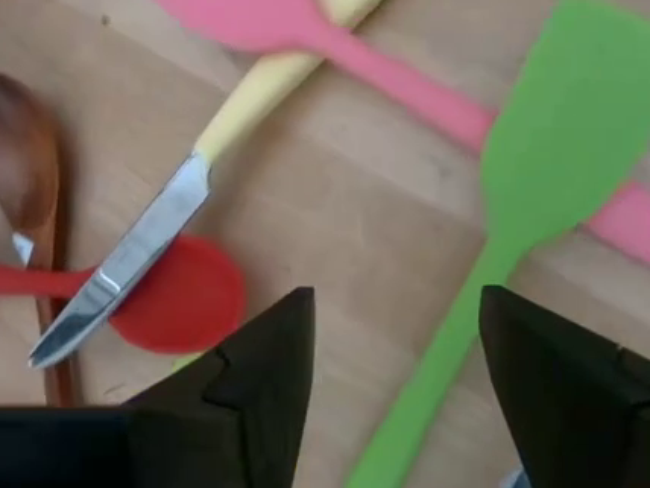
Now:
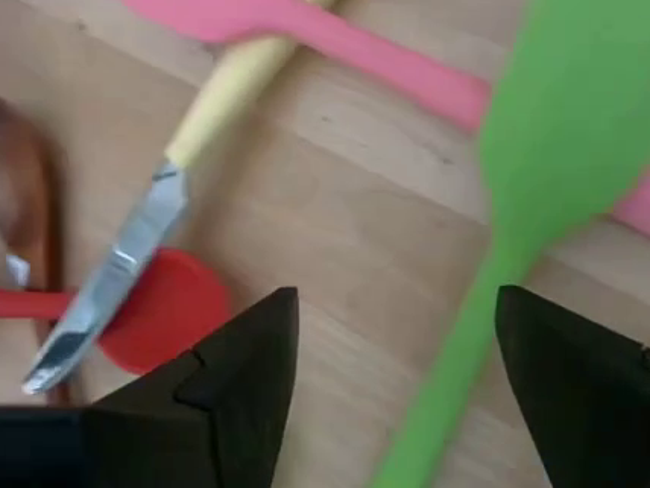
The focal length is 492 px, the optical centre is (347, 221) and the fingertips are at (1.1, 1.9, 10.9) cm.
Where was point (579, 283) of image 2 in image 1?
[555, 282]
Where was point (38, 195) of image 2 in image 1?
[51, 177]
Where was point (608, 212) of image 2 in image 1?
[581, 225]
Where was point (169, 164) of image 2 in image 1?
[196, 158]
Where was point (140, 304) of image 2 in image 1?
[153, 286]
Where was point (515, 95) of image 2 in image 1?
[516, 122]
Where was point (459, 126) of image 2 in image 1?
[463, 147]
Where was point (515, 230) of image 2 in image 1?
[505, 235]
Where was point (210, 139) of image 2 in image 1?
[235, 137]
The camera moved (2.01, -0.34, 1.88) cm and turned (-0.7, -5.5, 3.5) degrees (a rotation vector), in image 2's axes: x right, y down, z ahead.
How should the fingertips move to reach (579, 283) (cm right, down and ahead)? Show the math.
Same point in image 1: (555, 282)
Lens distortion: small
Corrected for the turn = (555, 282) rotated by (0.7, 5.5, -3.5) degrees = (616, 264)
Disparity in x = 616 − 579 = 37 px
Pixels from centre = 616 − 347 = 269 px
Depth = (focal length × move right − pixels from centre × move ahead) / disparity = (492 × 2.01 − 269 × 1.88) / 37 = (988.92 − 505.72) / 37 = 483.2 / 37 = 13.1 cm
Right of the camera = (x − centre x) × depth / focal length = (579 − 347) × 13.1 / 492 = 6.2 cm
Down from the camera = (y − centre y) × depth / focal length = (283 − 221) × 13.1 / 492 = 1.7 cm
Offset = (right, down, depth) − fingertips = (6.2, 1.7, 13.1) − (1.1, 1.9, 10.9) = (5.1, -0.2, 2.2) cm
Between the fingers? no
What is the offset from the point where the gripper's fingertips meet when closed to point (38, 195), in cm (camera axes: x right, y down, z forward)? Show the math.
Same point in image 1: (51, 177)
Lens distortion: small
Corrected for the turn = (51, 177) rotated by (0.7, 5.5, -3.5) degrees = (110, 189)
Disparity in x = 110 − 38 = 72 px
Pixels from centre = 110 − 347 = -237 px
Depth = (focal length × move right − pixels from centre × move ahead) / disparity = (492 × 2.01 − (-237) × 1.88) / 72 = (988.92 − (-445.56)) / 72 = 1434.48 / 72 = 19.9 cm
Right of the camera = (x − centre x) × depth / focal length = (38 − 347) × 19.9 / 492 = -12.5 cm
Down from the camera = (y − centre y) × depth / focal length = (195 − 221) × 19.9 / 492 = -1.1 cm
Offset = (right, down, depth) − fingertips = (-12.5, -1.1, 19.9) − (1.1, 1.9, 10.9) = (-13.6, -3.0, 9.0) cm
Between the fingers? no
